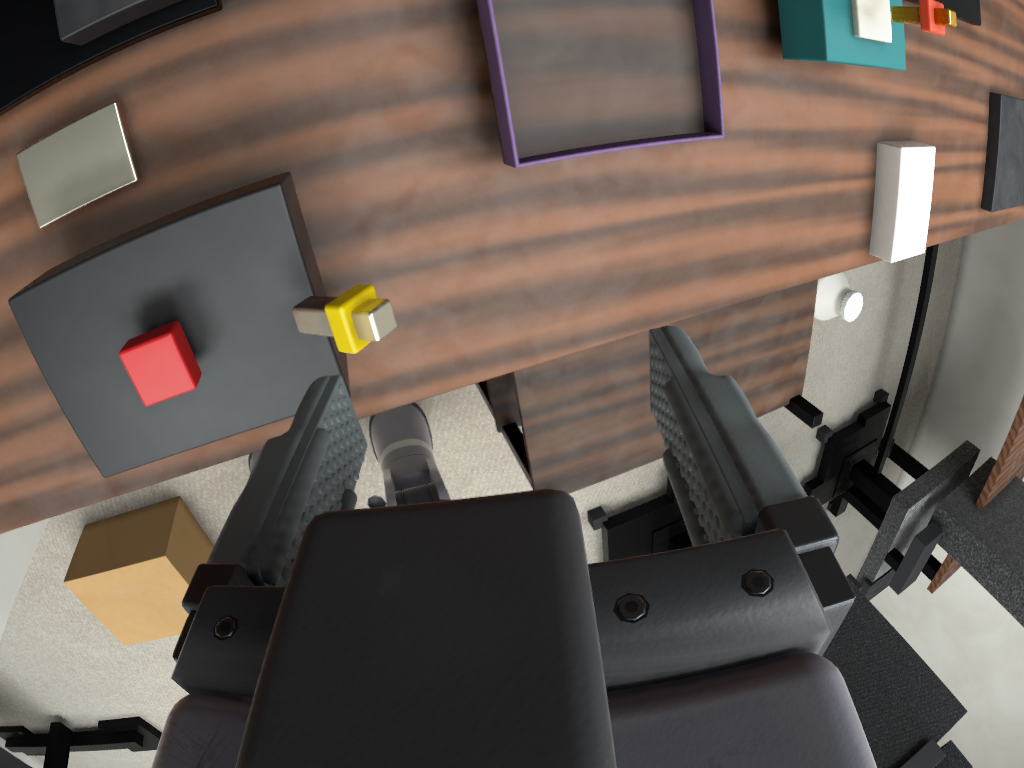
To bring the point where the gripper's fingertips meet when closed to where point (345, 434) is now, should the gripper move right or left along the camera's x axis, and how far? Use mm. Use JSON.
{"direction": "left", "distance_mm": 45}

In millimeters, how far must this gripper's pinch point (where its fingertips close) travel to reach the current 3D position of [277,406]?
184

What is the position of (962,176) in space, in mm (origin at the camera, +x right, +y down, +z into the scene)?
(615, -283, 498)

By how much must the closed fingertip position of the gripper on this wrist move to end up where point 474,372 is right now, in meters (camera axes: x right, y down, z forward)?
(-0.025, -0.011, 0.253)

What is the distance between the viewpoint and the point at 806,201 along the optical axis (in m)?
0.434

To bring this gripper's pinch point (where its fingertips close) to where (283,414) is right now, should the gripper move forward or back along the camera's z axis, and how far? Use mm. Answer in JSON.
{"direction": "forward", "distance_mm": 132}

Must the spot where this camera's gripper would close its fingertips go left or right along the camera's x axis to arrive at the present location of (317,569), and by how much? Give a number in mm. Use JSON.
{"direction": "left", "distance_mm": 16}

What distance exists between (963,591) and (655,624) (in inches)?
135.90

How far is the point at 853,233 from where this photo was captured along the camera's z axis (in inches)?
18.66

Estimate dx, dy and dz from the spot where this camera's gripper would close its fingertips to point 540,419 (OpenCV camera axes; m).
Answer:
(0.038, 0.041, 0.476)

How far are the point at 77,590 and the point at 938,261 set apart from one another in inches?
125.93

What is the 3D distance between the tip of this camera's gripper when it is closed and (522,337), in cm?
25.5

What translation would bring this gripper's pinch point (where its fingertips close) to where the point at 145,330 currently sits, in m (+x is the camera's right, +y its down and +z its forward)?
(-0.194, -0.031, 0.080)

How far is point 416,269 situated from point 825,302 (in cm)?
129.3

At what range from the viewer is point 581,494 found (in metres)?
1.600

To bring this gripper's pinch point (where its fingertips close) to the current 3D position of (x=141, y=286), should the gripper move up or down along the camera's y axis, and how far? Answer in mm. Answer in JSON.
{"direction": "up", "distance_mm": 53}

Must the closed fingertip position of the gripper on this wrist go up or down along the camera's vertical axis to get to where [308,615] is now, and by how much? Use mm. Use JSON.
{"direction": "down", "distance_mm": 20}

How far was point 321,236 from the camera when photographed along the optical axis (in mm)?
324

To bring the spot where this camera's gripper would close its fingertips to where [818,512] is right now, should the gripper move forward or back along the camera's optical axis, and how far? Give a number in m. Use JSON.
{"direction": "back", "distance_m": 0.078}

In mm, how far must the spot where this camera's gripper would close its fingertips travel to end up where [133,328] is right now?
218
